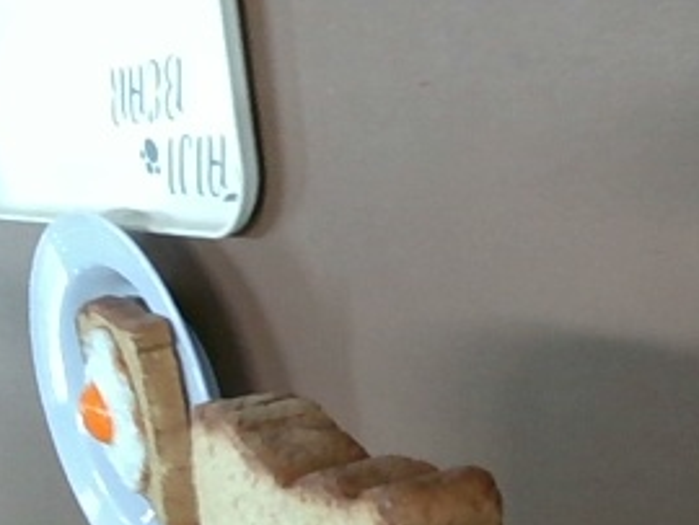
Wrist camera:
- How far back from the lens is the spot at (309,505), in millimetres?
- 173 mm
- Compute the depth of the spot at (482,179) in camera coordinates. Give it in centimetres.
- 35.4 cm
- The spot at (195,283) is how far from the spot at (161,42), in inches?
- 4.7 in
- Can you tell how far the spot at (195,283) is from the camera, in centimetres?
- 53.6 cm
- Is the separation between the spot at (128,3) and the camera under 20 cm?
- no
